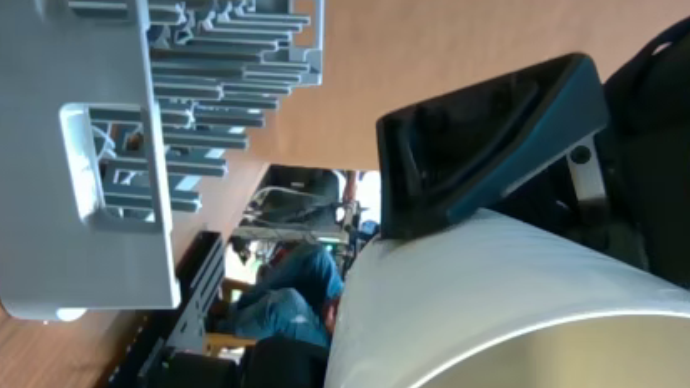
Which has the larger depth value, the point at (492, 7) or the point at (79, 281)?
the point at (492, 7)

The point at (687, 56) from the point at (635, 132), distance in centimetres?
around 4.2 cm

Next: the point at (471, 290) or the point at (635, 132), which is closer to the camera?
the point at (471, 290)

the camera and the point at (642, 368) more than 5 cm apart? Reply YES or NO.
YES

